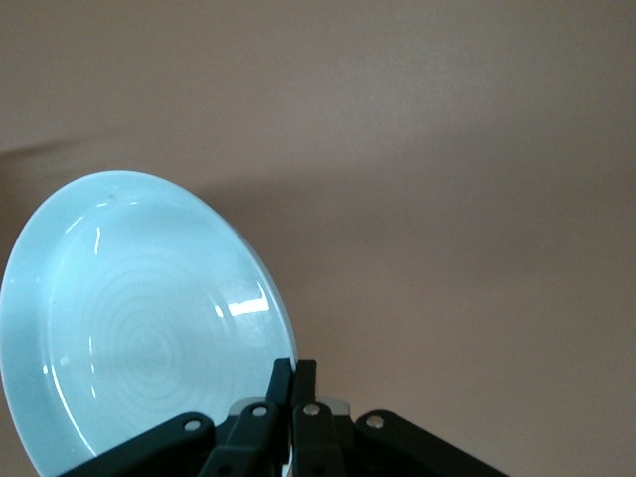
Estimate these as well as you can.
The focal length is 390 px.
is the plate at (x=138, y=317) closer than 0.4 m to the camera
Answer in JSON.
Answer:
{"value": true}
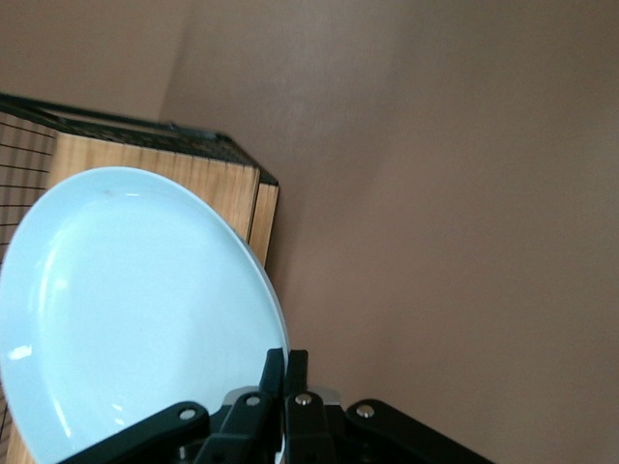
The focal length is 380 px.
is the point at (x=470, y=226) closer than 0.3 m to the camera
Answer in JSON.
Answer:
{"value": false}
